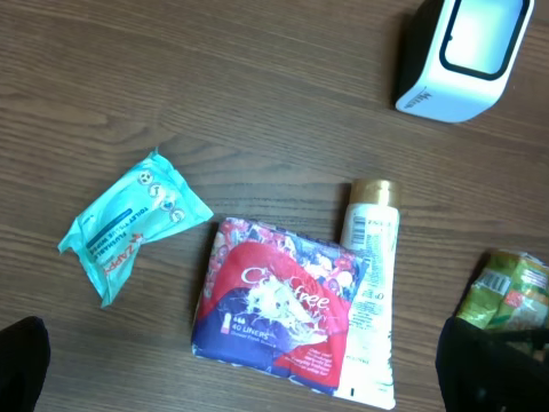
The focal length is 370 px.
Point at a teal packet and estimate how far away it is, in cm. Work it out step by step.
Position in the image: (149, 207)
Endpoints: (84, 267), (184, 181)
Apparent size = √((184 − 84)² + (267 − 181)²) = 132 px
True size ≈ 12.1 cm
Depth = focal length × true size / apparent size = 370 × 12.1 / 132 = 33.9 cm
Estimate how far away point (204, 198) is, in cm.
36.6
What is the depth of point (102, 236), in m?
0.329
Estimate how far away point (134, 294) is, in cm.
34.8
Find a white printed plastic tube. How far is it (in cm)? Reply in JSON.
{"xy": [373, 213], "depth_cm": 34.0}
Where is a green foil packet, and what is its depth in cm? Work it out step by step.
Position in the image: (510, 301)
Endpoints: (497, 328), (532, 257)
Apparent size = √((532 − 497)² + (328 − 257)²) = 79 px
True size ≈ 8.0 cm
Depth = focal length × true size / apparent size = 370 × 8.0 / 79 = 37.5 cm
